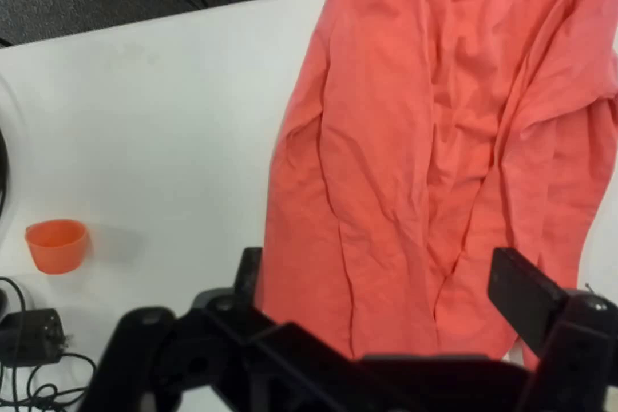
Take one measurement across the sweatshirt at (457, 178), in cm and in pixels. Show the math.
Physical size ~ 36.6 cm
Endpoints: (270, 176), (609, 180)
Apparent size = sqrt((609 - 270)**2 + (180 - 176)**2) = 339 px
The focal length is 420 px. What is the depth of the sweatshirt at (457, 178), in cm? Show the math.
Depth = focal length * physical size / apparent size = 420 * 36.6 / 339 = 45.3 cm
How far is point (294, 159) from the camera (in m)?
0.45
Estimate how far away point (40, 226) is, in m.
0.46
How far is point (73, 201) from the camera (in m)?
0.47
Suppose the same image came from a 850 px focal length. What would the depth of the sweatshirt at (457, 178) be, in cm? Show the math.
Depth = focal length * physical size / apparent size = 850 * 36.6 / 339 = 91.8 cm
